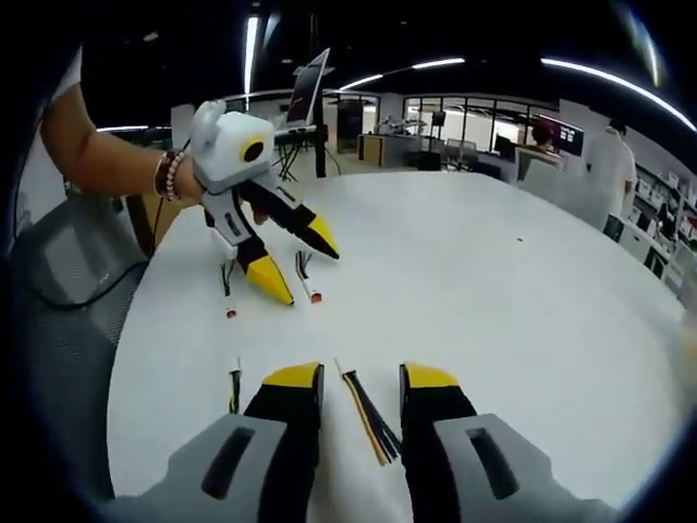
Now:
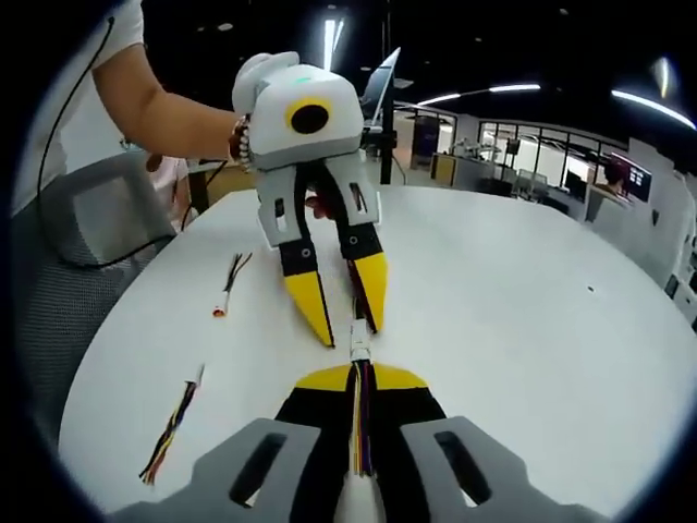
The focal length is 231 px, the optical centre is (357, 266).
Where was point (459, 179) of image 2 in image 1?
[386, 156]
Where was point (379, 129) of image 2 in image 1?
[313, 127]
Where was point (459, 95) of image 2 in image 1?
[381, 75]
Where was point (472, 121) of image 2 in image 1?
[395, 99]
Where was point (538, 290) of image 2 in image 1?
[472, 247]
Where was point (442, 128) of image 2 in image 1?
[366, 108]
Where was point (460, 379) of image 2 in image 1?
[424, 316]
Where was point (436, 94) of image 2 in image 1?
[358, 77]
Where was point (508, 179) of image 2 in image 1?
[436, 149]
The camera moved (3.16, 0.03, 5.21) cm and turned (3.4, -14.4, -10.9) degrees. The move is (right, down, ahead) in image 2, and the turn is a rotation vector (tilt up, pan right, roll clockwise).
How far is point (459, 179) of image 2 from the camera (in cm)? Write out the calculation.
In image 1: (386, 156)
Lens distortion: too large to triangulate
Estimated depth ≈ 432.9 cm
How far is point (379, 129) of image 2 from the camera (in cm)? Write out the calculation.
In image 1: (313, 127)
Lens distortion: too large to triangulate
Estimated depth ≈ 49.6 cm
